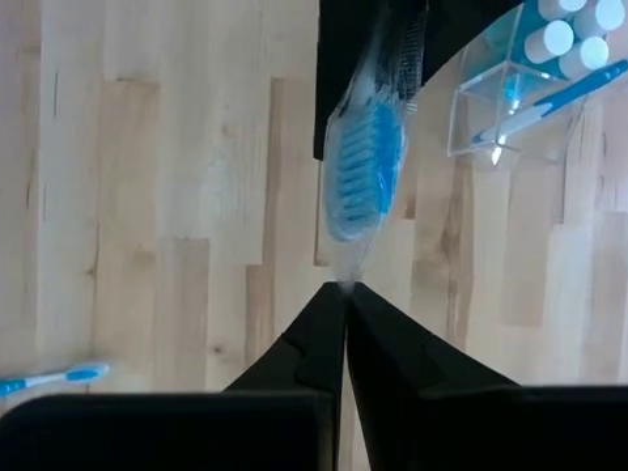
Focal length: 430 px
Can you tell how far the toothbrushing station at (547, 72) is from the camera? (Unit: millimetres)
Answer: 302 mm
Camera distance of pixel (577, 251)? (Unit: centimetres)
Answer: 39.9 cm
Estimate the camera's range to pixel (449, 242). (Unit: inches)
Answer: 15.0 in
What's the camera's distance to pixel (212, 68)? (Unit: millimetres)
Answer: 342 mm
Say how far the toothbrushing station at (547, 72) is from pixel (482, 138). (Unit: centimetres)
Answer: 8.2 cm
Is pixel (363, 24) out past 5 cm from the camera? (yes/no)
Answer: Yes
